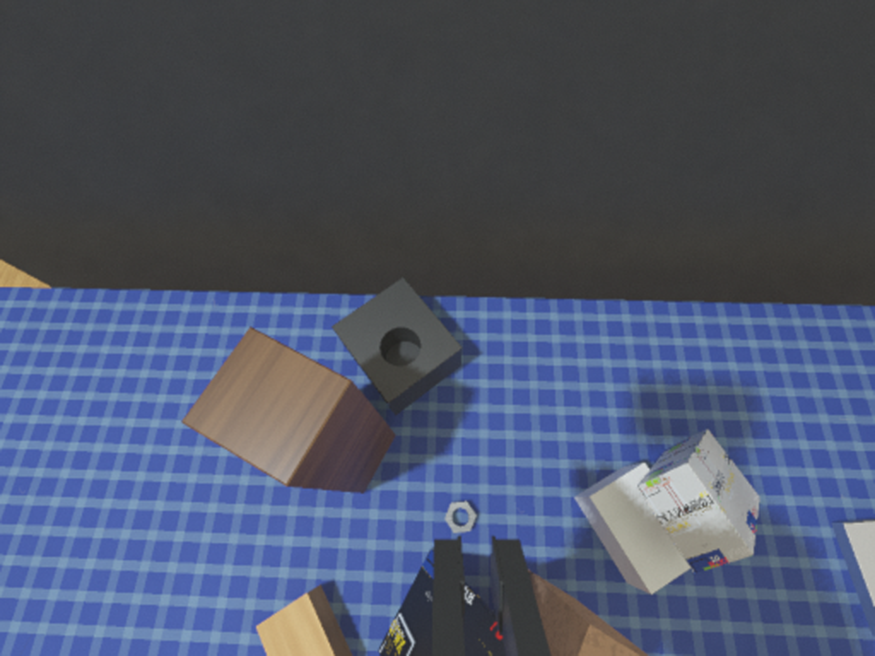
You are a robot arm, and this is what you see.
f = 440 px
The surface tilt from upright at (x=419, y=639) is 21°.
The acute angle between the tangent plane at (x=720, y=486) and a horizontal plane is 47°.
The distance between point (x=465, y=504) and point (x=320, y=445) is 16.3 cm.
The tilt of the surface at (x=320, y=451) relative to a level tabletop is 90°.
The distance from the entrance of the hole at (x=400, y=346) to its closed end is 3.2 cm.
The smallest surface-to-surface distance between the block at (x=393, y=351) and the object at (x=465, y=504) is 7.7 cm.
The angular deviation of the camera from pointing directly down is 21°.
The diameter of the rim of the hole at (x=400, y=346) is 3.0 cm.
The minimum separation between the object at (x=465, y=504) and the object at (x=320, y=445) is 6.0 cm.
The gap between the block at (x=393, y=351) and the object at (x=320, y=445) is 1.3 cm.
